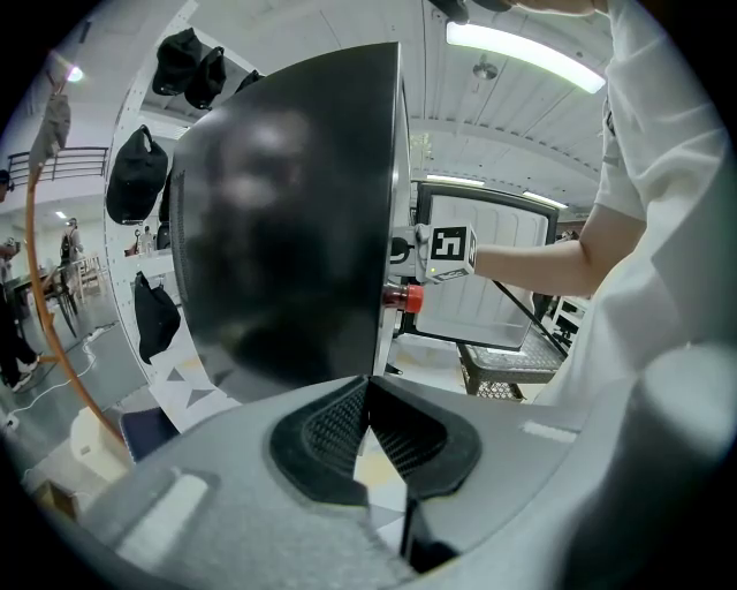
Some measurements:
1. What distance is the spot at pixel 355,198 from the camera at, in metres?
The camera is 0.107 metres from the spot at pixel 355,198.
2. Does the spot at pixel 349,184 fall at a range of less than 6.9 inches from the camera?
Yep.
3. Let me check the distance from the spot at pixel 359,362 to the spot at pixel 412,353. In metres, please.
Roughly 0.392 metres.
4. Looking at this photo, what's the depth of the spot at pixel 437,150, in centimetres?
271.9 centimetres.
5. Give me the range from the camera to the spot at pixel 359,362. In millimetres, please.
Close to 148 millimetres.
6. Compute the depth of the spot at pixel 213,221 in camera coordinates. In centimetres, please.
Around 14.3 centimetres.
